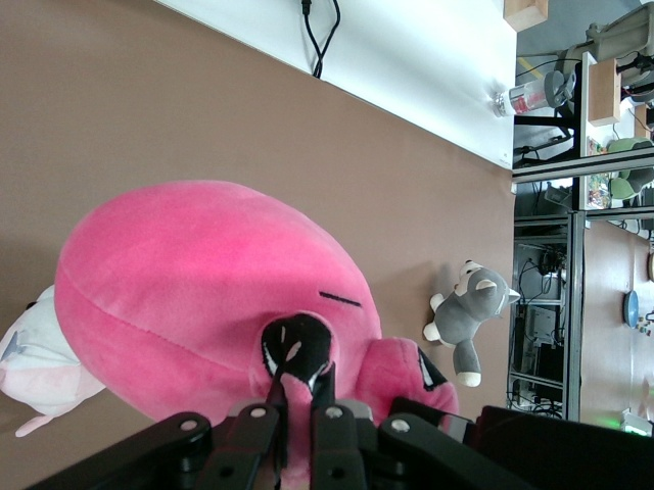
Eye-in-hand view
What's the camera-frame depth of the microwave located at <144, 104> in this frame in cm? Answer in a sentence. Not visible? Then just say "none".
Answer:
none
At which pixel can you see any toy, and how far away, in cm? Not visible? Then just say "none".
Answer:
<204, 276>, 17.0 cm
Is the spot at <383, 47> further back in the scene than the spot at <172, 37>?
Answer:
Yes.
